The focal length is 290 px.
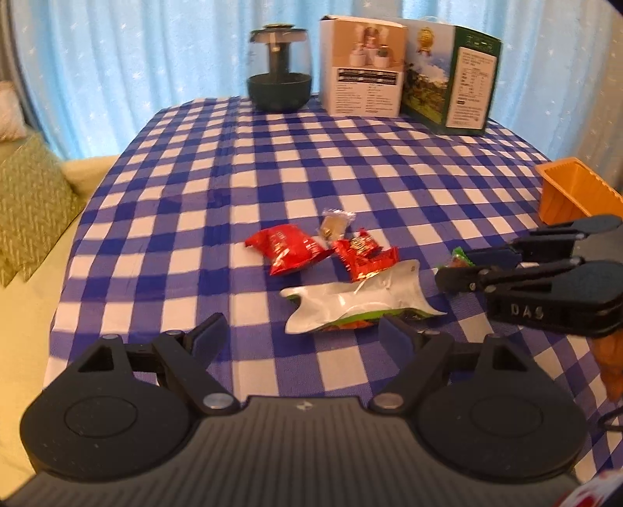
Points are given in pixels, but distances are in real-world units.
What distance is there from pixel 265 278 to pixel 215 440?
0.181m

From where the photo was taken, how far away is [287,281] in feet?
0.738

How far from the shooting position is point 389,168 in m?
0.345

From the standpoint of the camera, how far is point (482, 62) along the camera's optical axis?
35.2cm

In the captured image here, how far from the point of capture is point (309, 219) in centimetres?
27.6

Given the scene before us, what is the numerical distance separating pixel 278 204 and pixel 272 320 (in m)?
0.131

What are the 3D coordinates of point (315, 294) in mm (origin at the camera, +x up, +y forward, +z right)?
(-31, 191, 8)

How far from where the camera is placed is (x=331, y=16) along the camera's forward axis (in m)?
0.378

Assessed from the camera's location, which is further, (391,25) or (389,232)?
(391,25)

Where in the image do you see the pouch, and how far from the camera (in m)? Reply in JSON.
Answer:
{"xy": [358, 302], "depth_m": 0.186}

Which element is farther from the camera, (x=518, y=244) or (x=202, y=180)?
(x=202, y=180)

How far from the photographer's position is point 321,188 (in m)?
0.311

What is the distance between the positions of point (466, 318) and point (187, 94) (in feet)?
2.972

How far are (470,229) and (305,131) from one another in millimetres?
283

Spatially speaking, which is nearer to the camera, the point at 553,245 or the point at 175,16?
the point at 553,245

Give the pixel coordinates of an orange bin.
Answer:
(572, 195)

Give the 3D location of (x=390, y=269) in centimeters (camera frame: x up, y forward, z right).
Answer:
(-1.7, 20.7, 6.4)

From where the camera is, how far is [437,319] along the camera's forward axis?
0.199 m

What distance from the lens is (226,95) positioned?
29.67 inches
